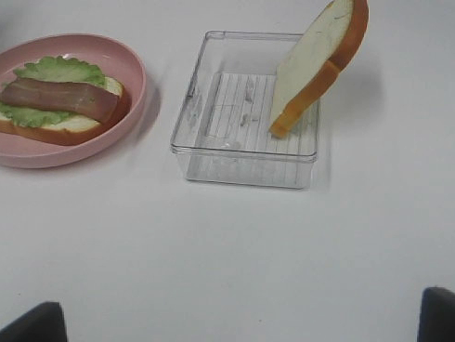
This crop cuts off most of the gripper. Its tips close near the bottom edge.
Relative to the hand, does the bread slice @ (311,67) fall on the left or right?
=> right
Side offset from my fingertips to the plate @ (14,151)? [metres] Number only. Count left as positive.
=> +0.218
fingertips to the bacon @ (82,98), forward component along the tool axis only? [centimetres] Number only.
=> 38.1
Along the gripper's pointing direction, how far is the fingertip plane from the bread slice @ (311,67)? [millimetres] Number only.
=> 345
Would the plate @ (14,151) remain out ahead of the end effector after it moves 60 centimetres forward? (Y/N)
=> N
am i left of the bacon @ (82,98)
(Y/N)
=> N
